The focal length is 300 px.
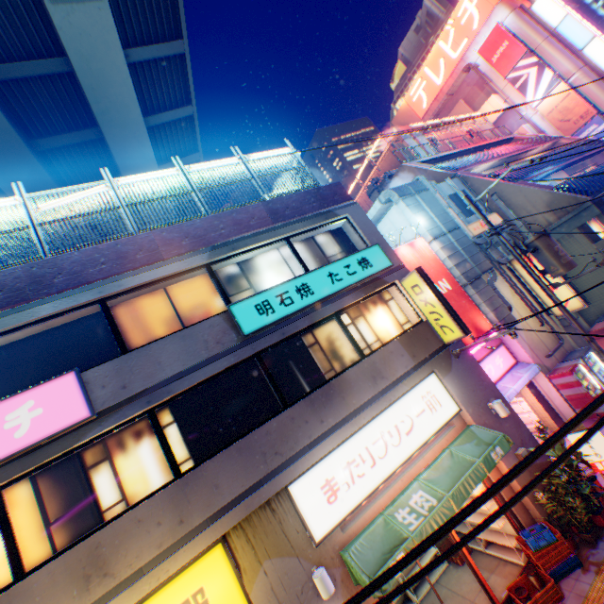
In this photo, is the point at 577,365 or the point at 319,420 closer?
the point at 319,420

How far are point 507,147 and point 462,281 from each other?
19.6m

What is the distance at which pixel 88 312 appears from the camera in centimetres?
769

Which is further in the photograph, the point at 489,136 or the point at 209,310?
the point at 489,136

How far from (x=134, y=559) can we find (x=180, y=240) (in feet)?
23.7

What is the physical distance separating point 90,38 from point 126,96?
8.43ft

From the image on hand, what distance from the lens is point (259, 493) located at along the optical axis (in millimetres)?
6566

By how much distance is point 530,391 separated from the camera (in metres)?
13.1

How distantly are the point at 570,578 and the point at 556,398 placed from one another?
755 centimetres

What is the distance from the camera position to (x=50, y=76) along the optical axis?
1381 centimetres

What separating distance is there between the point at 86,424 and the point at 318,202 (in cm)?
917

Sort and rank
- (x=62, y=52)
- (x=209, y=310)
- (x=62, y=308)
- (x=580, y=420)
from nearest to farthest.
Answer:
(x=580, y=420) < (x=62, y=308) < (x=209, y=310) < (x=62, y=52)

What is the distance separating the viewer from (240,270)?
31.2 ft

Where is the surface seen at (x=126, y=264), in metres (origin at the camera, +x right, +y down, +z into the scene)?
(-4.57, -0.97, 7.89)

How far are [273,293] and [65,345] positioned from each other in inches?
206

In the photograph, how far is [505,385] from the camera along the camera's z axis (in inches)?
481

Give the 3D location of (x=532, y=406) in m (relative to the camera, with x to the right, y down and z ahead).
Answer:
(10.09, 4.56, 13.20)

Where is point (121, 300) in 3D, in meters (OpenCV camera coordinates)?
(-4.79, -0.04, 8.01)

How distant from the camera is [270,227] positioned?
988 cm

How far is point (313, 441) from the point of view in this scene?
7.35 m

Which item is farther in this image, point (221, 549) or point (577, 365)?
point (577, 365)

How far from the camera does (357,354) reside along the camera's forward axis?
30.8 ft

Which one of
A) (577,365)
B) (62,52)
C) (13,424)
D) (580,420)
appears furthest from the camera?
(62,52)
